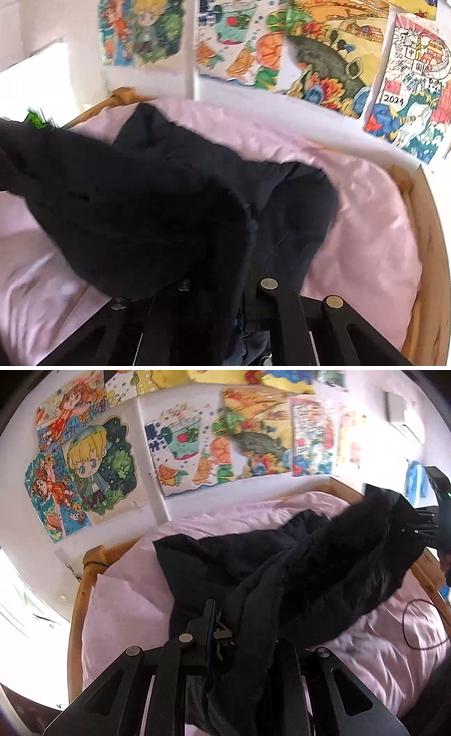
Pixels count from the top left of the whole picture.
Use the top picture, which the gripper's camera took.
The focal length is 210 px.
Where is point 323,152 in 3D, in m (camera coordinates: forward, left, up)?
(0.494, -0.249, 0.079)

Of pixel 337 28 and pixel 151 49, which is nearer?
pixel 337 28

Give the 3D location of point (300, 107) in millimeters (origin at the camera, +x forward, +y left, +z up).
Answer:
(543, -209, 214)

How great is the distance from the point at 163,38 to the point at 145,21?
11.1cm

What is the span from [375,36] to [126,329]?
0.608m

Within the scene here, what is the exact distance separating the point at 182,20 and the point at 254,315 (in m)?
0.704

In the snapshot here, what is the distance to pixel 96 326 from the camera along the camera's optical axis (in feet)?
0.157

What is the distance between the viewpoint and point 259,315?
6.4cm

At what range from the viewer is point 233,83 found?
58.0 cm

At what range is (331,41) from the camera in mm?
381

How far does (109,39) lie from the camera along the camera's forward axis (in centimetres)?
62.2

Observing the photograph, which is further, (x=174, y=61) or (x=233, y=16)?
(x=174, y=61)

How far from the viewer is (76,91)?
94.6 cm

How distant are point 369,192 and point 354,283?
0.203 metres

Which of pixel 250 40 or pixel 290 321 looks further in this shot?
pixel 250 40

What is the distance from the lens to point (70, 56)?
0.773 meters

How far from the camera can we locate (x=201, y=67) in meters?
0.577

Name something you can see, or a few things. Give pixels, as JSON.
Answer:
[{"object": "garment", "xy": [142, 196]}]
